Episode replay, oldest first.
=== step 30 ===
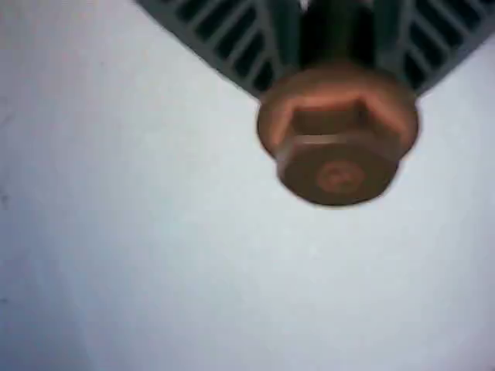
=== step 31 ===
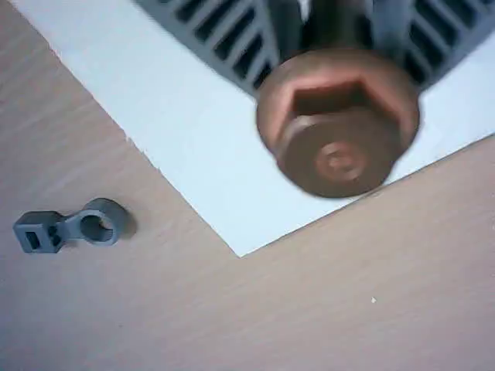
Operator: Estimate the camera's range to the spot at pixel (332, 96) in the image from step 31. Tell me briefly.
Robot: Roughly 0.061 m from the viewpoint.
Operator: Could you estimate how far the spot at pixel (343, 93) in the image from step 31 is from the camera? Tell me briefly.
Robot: Close to 0.061 m.
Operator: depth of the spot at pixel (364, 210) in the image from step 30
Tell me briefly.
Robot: About 0.264 m.
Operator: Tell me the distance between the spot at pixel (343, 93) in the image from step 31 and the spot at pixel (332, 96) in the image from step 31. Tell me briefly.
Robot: Best guess: 0.002 m.
